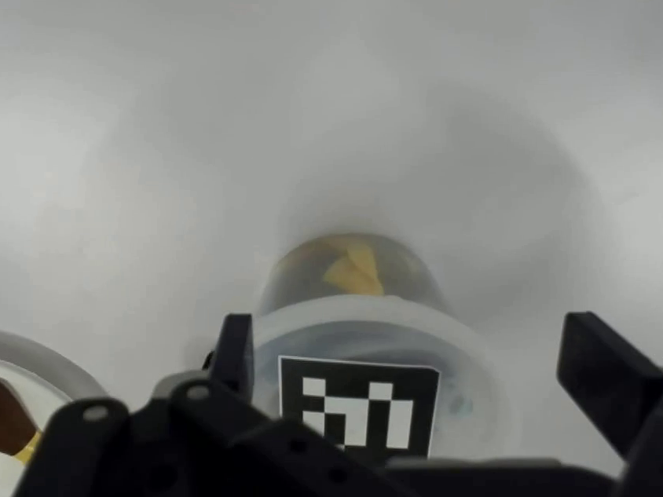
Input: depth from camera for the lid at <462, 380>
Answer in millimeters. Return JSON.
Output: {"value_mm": 209}
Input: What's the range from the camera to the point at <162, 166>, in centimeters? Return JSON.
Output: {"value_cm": 24.5}
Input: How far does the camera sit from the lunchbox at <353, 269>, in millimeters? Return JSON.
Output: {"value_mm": 231}
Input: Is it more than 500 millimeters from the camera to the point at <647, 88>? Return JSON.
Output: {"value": false}
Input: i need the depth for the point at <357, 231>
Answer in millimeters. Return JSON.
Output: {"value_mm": 262}
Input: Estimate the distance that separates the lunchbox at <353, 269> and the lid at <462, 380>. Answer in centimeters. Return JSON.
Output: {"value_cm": 5.9}
